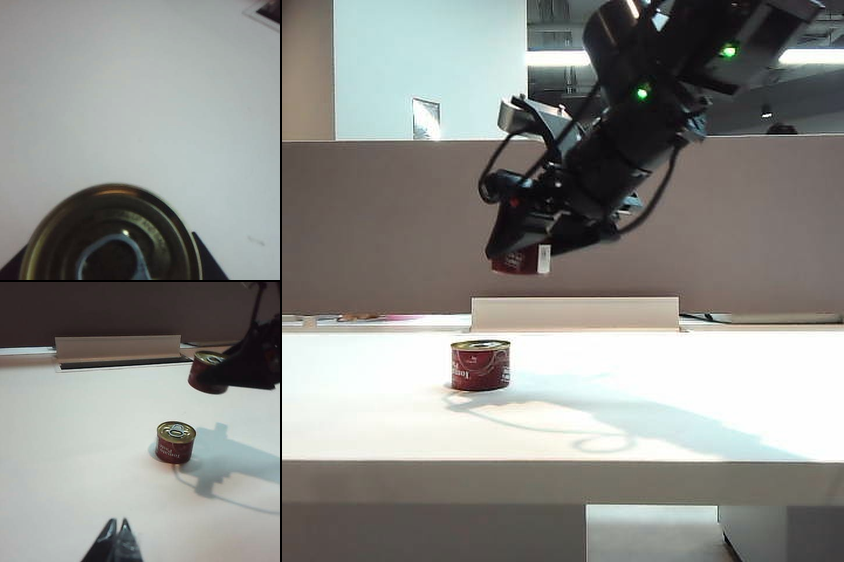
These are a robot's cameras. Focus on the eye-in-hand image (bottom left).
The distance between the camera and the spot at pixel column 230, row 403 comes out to 53.8 cm.
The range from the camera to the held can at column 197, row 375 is 31.9 cm.
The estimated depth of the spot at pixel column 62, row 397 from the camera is 52.3 cm.
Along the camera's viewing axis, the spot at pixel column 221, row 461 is 37.3 cm out.
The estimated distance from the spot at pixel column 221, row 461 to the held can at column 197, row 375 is 13.3 cm.
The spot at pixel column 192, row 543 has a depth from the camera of 26.0 cm.
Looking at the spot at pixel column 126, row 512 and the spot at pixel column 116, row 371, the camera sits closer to the spot at pixel column 126, row 512.
